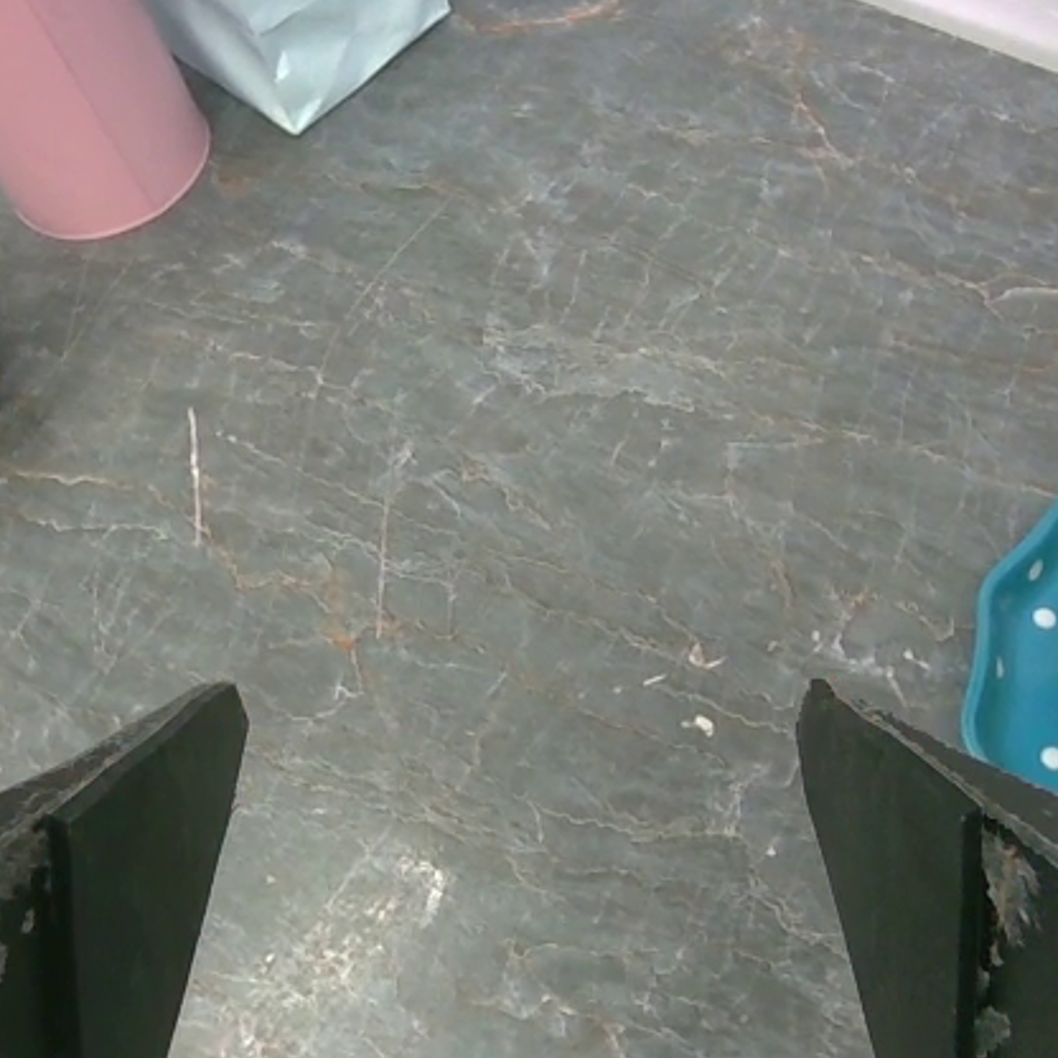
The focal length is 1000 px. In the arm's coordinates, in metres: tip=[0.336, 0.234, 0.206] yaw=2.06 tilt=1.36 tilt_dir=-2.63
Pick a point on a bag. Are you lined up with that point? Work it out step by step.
Bag: pixel (291, 34)
Going straight down, the gripper lands at: (593, 922)
Offset right in the picture: about -0.122 m
Offset up in the picture: about 0.389 m
Picture right, in the arm's axes = (cos(yaw), sin(yaw)) = (cos(2.06), sin(2.06)) = (-0.470, 0.883)
Picture up, in the arm's axes = (-sin(yaw), cos(yaw)) = (-0.883, -0.470)
Move = offset right * picture right + offset up * picture up = -0.122 * (-0.470, 0.883) + 0.389 * (-0.883, -0.470) = (-0.286, -0.291) m
Target = tip + move = (0.336, 0.234) + (-0.286, -0.291) = (0.050, -0.057) m
Length of the move = sqrt((-0.286)^2 + (-0.291)^2) = 0.408 m
Lined up (within 0.02 m)? 0.408 >= 0.02, so no
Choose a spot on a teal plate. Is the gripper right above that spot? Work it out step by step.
Teal plate: pixel (1049, 596)
Going straight down, the gripper lands at: (593, 922)
Offset right in the picture: about 0.160 m
Offset up in the picture: about 0.097 m
Picture right, in the arm's axes = (cos(yaw), sin(yaw)) = (cos(2.06), sin(2.06)) = (-0.470, 0.883)
Picture up, in the arm's axes = (-sin(yaw), cos(yaw)) = (-0.883, -0.470)
Move = offset right * picture right + offset up * picture up = 0.160 * (-0.470, 0.883) + 0.097 * (-0.883, -0.470) = (-0.161, 0.096) m
Target = tip + move = (0.336, 0.234) + (-0.161, 0.096) = (0.175, 0.330) m
Length of the move = sqrt((-0.161)^2 + 0.096^2) = 0.187 m
Lined up (within 0.02 m)? 0.187 >= 0.02, so no
